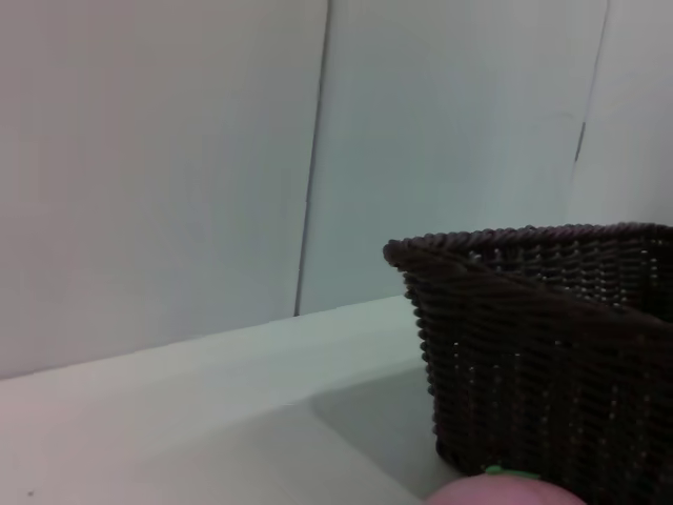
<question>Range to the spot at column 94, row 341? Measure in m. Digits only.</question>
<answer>0.480</answer>
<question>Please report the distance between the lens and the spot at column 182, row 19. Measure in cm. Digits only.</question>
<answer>44.3</answer>
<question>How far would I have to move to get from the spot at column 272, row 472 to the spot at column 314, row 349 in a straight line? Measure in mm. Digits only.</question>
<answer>173</answer>
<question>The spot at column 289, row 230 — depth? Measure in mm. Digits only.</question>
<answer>564</answer>
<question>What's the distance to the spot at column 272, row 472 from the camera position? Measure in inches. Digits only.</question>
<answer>15.4</answer>
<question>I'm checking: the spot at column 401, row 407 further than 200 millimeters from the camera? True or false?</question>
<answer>true</answer>
